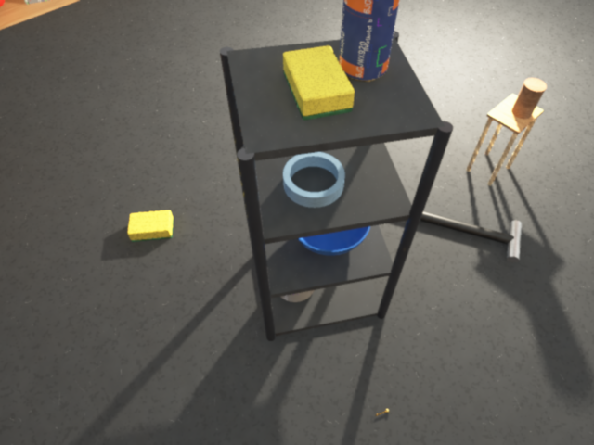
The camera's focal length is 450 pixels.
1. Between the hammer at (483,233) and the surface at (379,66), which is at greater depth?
the hammer at (483,233)
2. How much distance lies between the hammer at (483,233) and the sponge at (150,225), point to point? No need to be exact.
79 cm
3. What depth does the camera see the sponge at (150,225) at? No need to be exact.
108 cm
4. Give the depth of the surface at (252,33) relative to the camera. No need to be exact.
161 cm
